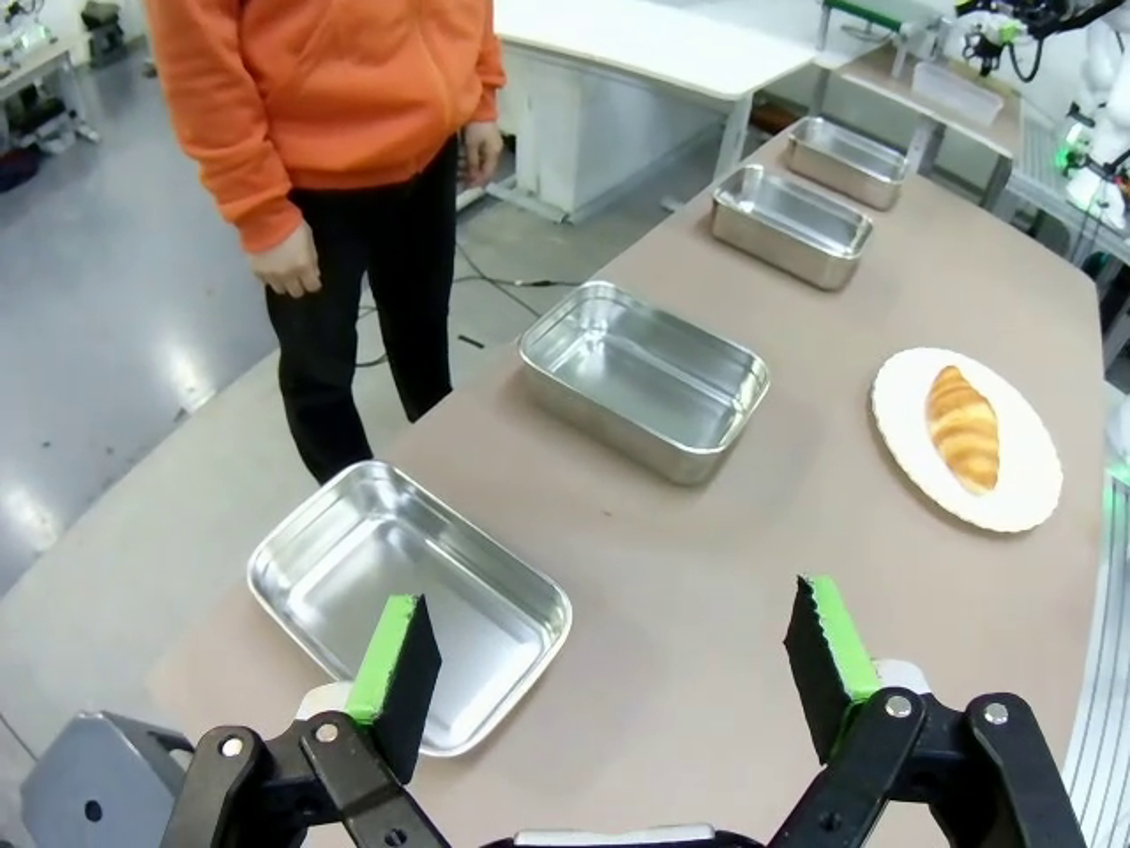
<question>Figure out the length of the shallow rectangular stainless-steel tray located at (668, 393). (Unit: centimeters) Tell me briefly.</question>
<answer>Maybe 18.8cm.</answer>
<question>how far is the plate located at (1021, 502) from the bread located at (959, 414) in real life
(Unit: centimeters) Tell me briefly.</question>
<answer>Looks like 10.4cm.</answer>
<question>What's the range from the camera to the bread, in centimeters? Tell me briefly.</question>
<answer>The depth is 51.1cm.</answer>
